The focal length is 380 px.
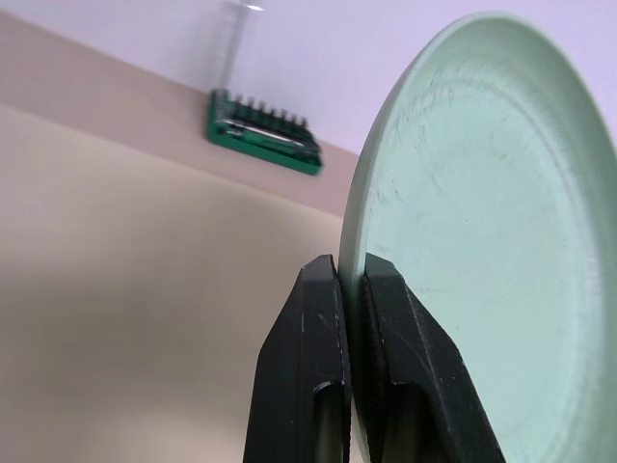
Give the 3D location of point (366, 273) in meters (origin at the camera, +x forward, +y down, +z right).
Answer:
(0.080, 0.008, 0.012)

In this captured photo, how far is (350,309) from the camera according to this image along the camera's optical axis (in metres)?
0.08

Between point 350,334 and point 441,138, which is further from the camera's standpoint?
point 441,138

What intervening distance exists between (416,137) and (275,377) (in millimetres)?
96

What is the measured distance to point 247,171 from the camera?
0.43 metres

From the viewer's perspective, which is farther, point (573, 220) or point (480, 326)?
point (573, 220)

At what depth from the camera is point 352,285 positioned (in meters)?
0.08

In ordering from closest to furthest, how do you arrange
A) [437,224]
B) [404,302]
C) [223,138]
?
[404,302] < [437,224] < [223,138]

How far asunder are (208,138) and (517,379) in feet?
1.28

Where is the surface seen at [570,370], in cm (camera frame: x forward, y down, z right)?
(17.5, 6.4, 12.2)

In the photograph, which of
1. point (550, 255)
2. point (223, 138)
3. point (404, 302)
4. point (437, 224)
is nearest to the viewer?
point (404, 302)

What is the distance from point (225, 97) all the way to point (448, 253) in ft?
1.42

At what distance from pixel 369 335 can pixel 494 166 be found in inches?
4.57

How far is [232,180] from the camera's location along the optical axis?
0.40 meters

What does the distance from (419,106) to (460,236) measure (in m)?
0.05

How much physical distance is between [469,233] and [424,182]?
2.9cm

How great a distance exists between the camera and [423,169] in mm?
130

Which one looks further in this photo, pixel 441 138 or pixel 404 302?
pixel 441 138

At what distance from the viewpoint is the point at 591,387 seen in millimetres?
174

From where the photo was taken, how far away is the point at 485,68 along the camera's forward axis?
0.483 feet

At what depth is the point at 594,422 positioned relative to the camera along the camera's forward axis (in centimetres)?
16.6

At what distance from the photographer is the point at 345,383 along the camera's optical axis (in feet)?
0.20

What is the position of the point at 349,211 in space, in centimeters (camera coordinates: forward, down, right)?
(8.8, -0.5, 0.9)
